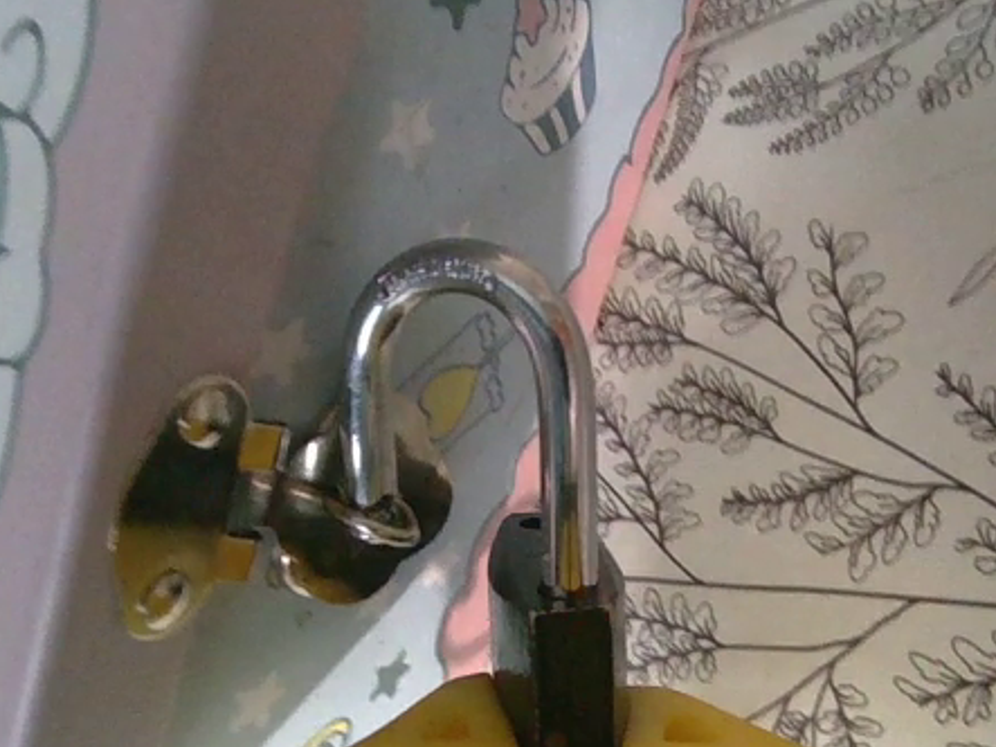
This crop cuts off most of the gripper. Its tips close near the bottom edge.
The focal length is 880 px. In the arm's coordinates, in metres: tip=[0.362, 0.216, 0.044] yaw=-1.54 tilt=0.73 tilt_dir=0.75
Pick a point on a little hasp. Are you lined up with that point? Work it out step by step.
Little hasp: at (225, 516)
Where the gripper would land if it went straight down: (676, 683)
Gap right in the picture ≈ -0.015 m
Gap up in the picture ≈ 0.024 m
Picture right, in the arm's axes = (cos(yaw), sin(yaw)) = (cos(-1.54), sin(-1.54)) = (0.031, -1.000)
Picture up, in the arm's axes = (-sin(yaw), cos(yaw)) = (1.000, 0.031)
Move = gap right × picture right + gap up × picture up = -0.015 × (0.031, -1.000) + 0.024 × (1.000, 0.031) = (0.024, 0.016) m
Goal = tip + move = (0.362, 0.216) + (0.024, 0.016) = (0.386, 0.232) m
Length of the move = √(0.024² + 0.016²) = 0.029 m
Lined up (within 0.02 m)? 0.029 ≥ 0.02, so no
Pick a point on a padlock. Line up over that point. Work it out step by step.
Padlock: at (556, 619)
Where the gripper would land if it went straight down: (676, 683)
Gap right in the picture ≈ 0.008 m (as if seen from straight overhead; perspective puts the point's pixel left of the landing spot)
Gap up in the picture ≈ 0.016 m
Picture right, in the arm's axes = (cos(yaw), sin(yaw)) = (cos(-1.54), sin(-1.54)) = (0.031, -1.000)
Picture up, in the arm's axes = (-sin(yaw), cos(yaw)) = (1.000, 0.031)
Move = gap right × picture right + gap up × picture up = 0.008 × (0.031, -1.000) + 0.016 × (1.000, 0.031) = (0.016, -0.008) m
Goal = tip + move = (0.362, 0.216) + (0.016, -0.008) = (0.378, 0.208) m
Length of the move = √(0.016² + (-0.008)²) = 0.018 m
Lined up before moving (within 0.02 m)? 0.018 < 0.02, so yes
